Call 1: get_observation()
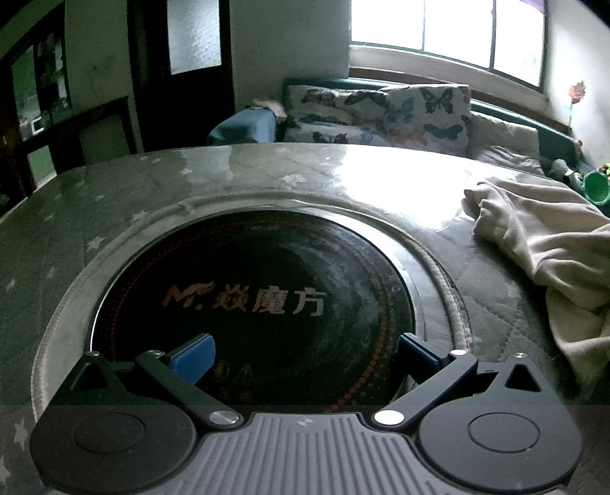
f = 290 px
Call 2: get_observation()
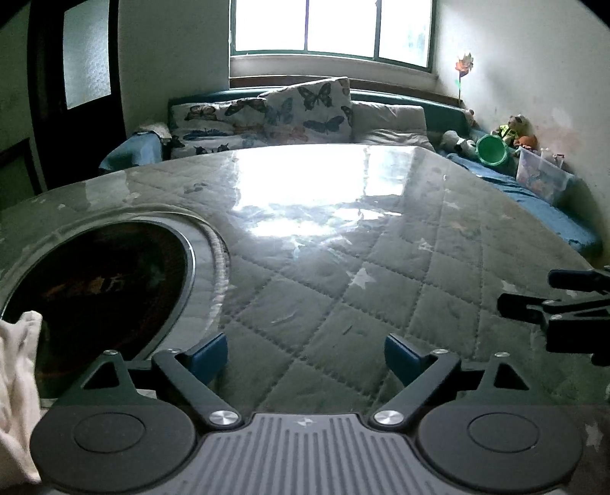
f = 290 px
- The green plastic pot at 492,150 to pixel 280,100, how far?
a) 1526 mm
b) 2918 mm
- a) 1526 mm
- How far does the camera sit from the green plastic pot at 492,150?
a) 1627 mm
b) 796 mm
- a) 1627 mm
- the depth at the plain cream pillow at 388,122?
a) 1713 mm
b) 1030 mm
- a) 1713 mm
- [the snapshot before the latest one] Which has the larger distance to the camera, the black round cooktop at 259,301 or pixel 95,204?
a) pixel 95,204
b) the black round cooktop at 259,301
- a) pixel 95,204
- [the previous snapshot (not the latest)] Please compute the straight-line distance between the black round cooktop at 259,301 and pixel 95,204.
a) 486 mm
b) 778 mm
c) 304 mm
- c) 304 mm
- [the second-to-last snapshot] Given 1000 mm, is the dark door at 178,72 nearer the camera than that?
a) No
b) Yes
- a) No
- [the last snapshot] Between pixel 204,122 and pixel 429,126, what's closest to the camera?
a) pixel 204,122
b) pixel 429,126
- a) pixel 204,122
